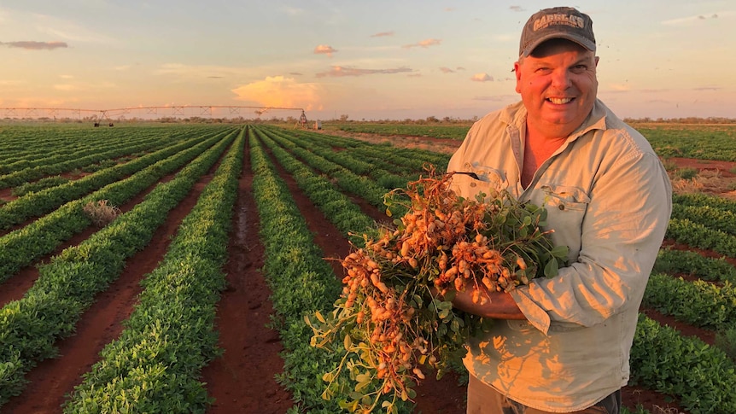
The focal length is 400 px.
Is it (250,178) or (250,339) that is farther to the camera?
(250,178)

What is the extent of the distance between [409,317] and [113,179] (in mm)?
20572

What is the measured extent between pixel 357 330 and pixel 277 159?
86.8 feet

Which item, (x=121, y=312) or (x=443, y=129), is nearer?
(x=121, y=312)

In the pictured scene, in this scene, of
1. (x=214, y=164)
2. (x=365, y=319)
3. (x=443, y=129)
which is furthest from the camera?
(x=443, y=129)

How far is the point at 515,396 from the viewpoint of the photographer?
205 cm

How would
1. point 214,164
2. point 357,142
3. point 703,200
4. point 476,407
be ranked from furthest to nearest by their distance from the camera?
point 357,142 > point 214,164 > point 703,200 > point 476,407

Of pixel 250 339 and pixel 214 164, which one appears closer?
pixel 250 339

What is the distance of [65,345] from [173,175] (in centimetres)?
1675

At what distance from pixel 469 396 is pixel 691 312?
18.2 feet

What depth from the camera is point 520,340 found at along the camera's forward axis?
1.98 meters

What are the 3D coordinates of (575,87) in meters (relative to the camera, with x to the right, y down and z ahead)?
(0.94, -0.54, 1.81)

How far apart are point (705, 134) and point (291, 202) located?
55.3 meters

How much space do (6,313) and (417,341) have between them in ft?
20.8

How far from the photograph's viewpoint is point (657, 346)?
4.91m

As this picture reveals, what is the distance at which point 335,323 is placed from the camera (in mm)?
2102

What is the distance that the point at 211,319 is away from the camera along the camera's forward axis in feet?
20.0

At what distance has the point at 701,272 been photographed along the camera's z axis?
7.68 meters

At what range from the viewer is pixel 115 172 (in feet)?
62.9

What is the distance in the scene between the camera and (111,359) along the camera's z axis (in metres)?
4.71

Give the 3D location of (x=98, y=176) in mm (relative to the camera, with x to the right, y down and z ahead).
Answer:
(-11700, -1335, 17484)

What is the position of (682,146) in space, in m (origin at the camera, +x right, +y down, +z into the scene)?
(24.01, -4.63, 30.72)

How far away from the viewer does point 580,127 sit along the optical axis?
6.27 feet
